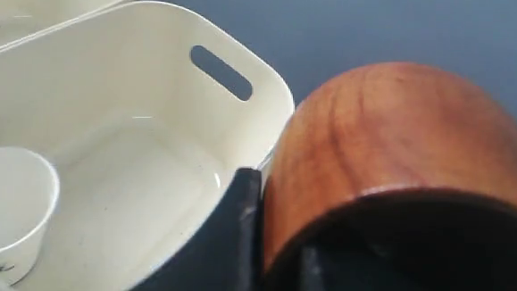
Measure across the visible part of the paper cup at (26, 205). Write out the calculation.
Physical size ≈ 9.4 cm
Opposite edges: (26, 149), (26, 274)
Apparent size = 274 - 149 = 125 px
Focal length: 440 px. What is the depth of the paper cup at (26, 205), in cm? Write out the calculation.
Distance = focal length * physical size / apparent size = 440 * 9.4 / 125 = 33.1 cm
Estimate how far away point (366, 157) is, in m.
0.082
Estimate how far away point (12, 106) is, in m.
0.334
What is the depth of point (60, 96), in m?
0.378
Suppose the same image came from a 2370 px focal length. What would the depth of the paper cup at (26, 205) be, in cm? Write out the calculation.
Distance = focal length * physical size / apparent size = 2370 * 9.4 / 125 = 178.2 cm
